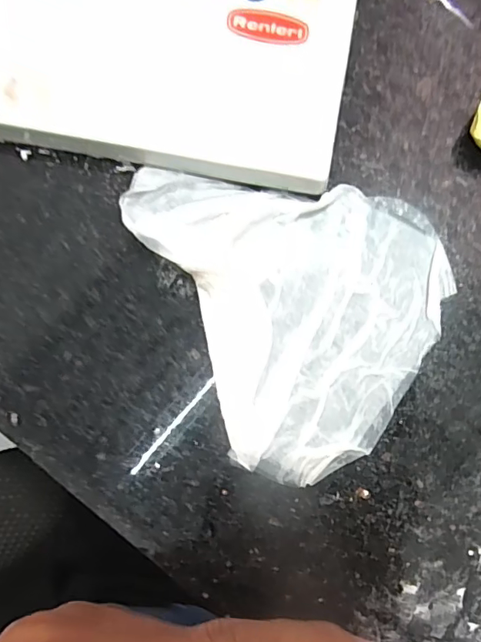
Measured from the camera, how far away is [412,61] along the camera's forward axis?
16.1cm

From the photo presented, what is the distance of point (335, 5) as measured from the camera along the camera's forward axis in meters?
0.155

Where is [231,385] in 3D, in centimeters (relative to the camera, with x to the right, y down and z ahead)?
(-0.3, 2.0, 15.1)

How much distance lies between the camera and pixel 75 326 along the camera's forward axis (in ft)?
0.519

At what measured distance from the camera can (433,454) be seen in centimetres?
14.2

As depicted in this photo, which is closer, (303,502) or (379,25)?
(303,502)

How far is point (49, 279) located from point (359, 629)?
0.144 m

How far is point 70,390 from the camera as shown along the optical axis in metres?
0.155

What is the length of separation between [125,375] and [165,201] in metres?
0.054

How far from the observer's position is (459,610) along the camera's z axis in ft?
0.436

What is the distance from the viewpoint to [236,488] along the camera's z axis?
0.147m

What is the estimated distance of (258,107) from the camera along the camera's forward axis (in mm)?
156

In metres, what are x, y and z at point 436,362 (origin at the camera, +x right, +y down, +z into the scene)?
(0.061, 0.013, 0.147)

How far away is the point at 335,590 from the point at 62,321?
0.387 feet

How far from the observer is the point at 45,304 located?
16.0cm

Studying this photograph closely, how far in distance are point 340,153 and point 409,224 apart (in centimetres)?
3.0

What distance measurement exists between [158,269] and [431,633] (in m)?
0.142

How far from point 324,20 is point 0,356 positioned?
0.442 ft

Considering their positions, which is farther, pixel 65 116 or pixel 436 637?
pixel 65 116

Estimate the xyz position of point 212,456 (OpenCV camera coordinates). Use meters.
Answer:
(-0.009, 0.043, 0.149)
